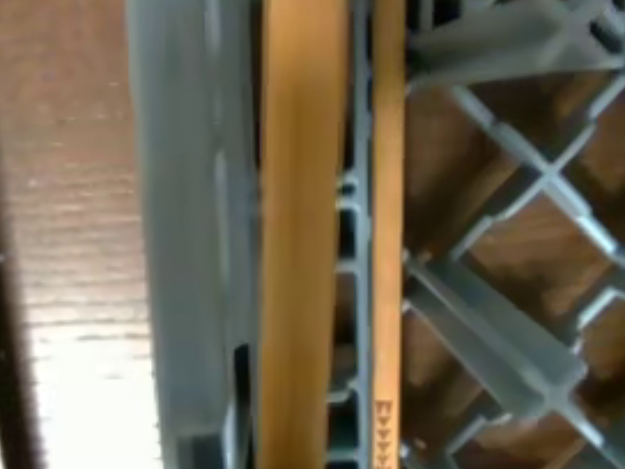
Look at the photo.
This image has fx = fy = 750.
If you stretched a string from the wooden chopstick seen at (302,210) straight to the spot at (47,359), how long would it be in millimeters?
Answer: 143
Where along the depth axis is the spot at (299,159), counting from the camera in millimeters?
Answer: 75
